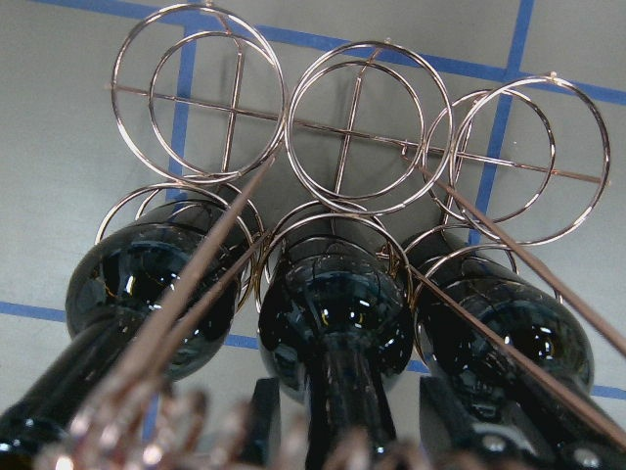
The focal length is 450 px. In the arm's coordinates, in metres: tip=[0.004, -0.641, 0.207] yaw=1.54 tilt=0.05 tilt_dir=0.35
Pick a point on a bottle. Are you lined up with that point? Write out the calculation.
Bottle: at (335, 332)
Spot straight below the gripper: (325, 272)
Error right in the picture ≈ -0.003 m
Error up in the picture ≈ 0.019 m (measured parallel to the ground, though from here the point appears below the landing spot)
Picture right, in the arm's axes = (cos(yaw), sin(yaw)) = (cos(1.54), sin(1.54)) = (0.031, 1.000)
Picture up, in the arm's axes = (-sin(yaw), cos(yaw)) = (-1.000, 0.031)
Move = error right × picture right + error up × picture up = -0.003 × (0.031, 1.000) + 0.019 × (-1.000, 0.031) = (-0.019, -0.002) m
Goal = tip + move = (0.004, -0.641) + (-0.019, -0.002) = (-0.015, -0.643) m
Length of the move = √((-0.019)² + (-0.002)²) = 0.019 m
Lined up (within 0.02 m)? 0.019 < 0.02, so yes
